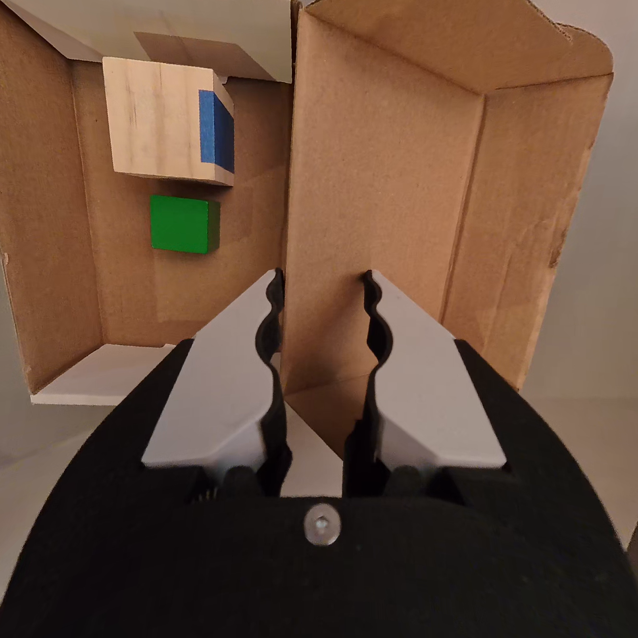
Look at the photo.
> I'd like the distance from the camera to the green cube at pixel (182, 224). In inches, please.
5.6 in
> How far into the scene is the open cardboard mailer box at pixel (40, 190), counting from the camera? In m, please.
0.131 m
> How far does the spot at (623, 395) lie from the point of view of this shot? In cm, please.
21.4 cm
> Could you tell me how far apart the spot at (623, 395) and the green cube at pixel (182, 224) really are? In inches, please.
11.5 in
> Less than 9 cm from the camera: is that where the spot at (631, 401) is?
no
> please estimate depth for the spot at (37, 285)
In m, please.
0.135 m
